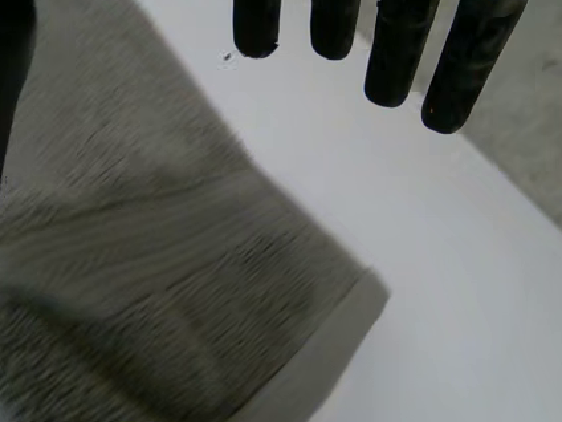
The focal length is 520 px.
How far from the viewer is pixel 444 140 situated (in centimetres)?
57.9

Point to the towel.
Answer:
(172, 320)

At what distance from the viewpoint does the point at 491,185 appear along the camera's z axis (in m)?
0.58

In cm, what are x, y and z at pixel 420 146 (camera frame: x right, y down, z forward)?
(13.8, -6.4, 53.9)

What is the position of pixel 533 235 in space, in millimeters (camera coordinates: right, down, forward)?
(260, 26, 562)

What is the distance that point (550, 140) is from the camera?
1.925 feet

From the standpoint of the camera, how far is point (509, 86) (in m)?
0.59

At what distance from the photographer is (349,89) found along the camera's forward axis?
1.703ft

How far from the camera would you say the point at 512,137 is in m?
0.60

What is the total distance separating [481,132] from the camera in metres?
0.61

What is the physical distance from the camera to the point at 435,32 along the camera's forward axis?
59.9 cm
